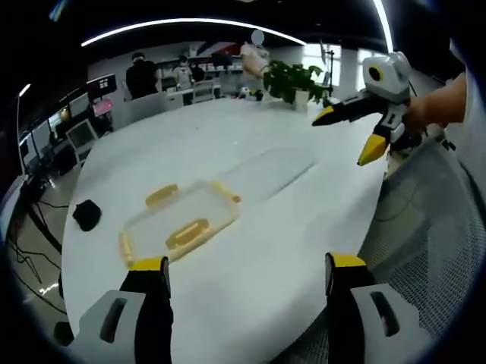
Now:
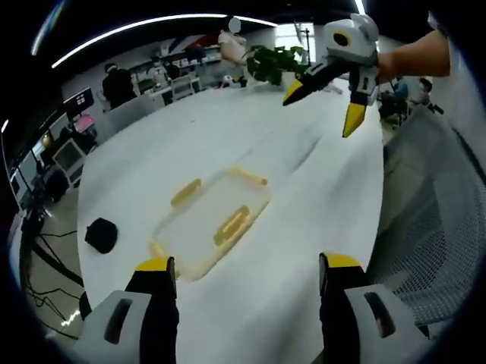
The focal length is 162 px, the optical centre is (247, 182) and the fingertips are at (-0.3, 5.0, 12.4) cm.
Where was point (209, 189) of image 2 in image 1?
[185, 196]
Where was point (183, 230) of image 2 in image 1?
[151, 228]
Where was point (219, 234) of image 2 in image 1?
[171, 239]
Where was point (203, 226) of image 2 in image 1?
[167, 228]
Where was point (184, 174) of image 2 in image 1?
[174, 176]
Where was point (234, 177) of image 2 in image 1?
[211, 190]
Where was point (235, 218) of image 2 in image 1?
[191, 228]
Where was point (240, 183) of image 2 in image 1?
[214, 196]
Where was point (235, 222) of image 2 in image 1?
[191, 231]
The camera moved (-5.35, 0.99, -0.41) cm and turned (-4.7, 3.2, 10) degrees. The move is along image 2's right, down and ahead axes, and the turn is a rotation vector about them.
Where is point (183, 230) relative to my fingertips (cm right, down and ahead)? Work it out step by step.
Same point in image 1: (151, 228)
Lens distortion: too large to triangulate
Depth ≈ 21.3 cm
Right of the camera ≈ -9.2 cm
Down from the camera ≈ 7.0 cm
From the fingertips = (right, down, depth) - fingertips = (-9.2, 7.0, 21.3) - (-0.3, 5.0, 12.4) = (-8.9, 2.0, 8.9) cm
Between the fingers? no
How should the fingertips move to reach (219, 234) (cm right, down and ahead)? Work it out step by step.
Same point in image 1: (171, 239)
Lens distortion: too large to triangulate
Depth ≈ 16.9 cm
Right of the camera ≈ -3.1 cm
Down from the camera ≈ 5.7 cm
From the fingertips = (right, down, depth) - fingertips = (-3.1, 5.7, 16.9) - (-0.3, 5.0, 12.4) = (-2.8, 0.7, 4.5) cm
Between the fingers? no
